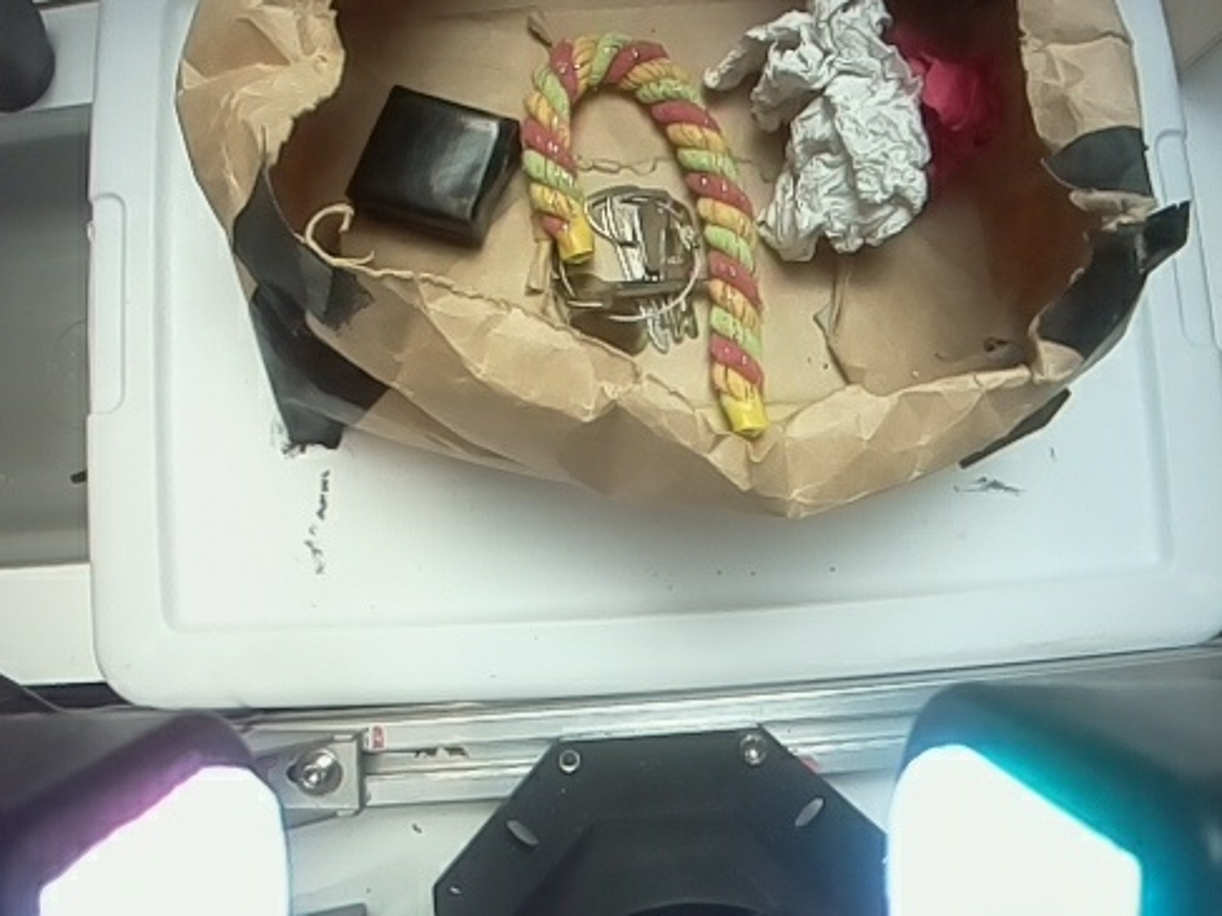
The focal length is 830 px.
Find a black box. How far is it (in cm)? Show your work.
Position in the image: (435, 161)
Edges: (366, 145), (505, 189)
Span in the image = sqrt((505 - 366)^2 + (189 - 145)^2) = 146 px
True span: about 4.9 cm
Distance from the camera = focal length * true span / span in the image = 830 * 4.9 / 146 = 27.9 cm
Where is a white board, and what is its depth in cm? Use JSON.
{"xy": [673, 560], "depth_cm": 28.7}
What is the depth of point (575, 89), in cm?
28.4
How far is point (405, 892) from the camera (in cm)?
28.2
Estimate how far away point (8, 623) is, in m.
0.303
